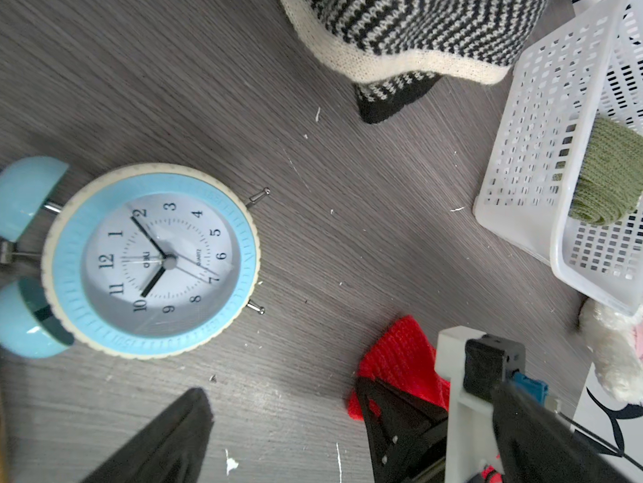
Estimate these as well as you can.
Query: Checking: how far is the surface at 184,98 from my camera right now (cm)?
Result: approx. 17.7 cm
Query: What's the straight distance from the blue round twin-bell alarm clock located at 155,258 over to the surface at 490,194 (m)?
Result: approx. 0.309 m
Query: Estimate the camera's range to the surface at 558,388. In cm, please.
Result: approx. 56.6 cm
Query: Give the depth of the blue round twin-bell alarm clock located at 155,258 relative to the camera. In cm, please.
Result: approx. 14.4 cm
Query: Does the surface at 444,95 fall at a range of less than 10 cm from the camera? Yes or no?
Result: no
